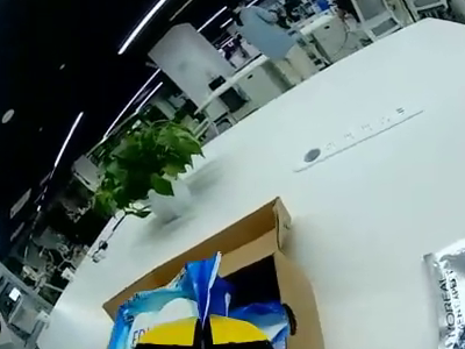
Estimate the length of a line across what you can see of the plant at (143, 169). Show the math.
Actual span ~ 35.0 cm
Opposite edges: (102, 211), (185, 128)
Span in pixels = sqrt((185 - 102)**2 + (211 - 128)**2) = 117 px
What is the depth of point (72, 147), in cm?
538.2
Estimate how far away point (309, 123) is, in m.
0.553
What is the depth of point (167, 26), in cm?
430.1
